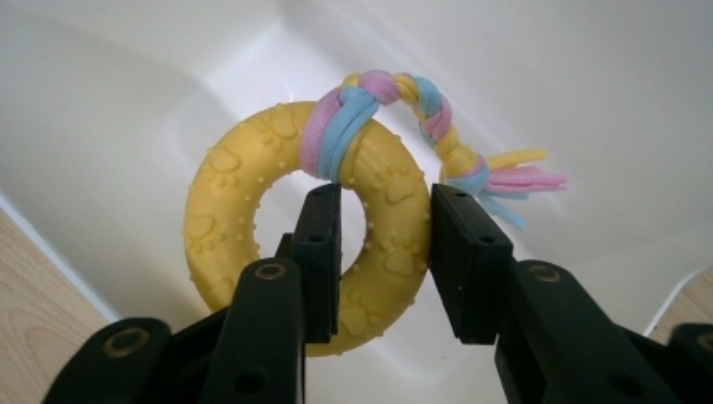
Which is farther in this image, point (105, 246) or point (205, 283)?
point (105, 246)

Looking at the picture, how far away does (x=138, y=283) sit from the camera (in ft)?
0.69

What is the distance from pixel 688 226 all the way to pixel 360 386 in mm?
178

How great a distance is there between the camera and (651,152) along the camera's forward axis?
0.17 meters

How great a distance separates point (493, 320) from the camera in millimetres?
77

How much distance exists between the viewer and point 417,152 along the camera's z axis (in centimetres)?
23.3

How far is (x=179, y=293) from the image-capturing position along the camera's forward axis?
20.9 cm

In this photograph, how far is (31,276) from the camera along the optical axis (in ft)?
0.67

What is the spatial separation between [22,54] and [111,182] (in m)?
0.09

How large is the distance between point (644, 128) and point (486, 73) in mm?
82

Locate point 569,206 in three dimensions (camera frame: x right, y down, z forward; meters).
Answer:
(0.129, 0.003, 0.221)

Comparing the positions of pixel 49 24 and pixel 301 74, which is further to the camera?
pixel 301 74

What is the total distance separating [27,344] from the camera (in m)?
0.20

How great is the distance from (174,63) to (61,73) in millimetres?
64

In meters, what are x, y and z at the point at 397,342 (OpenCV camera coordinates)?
(0.024, 0.082, 0.213)

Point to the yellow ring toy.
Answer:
[278,244]

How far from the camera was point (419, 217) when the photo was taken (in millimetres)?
95
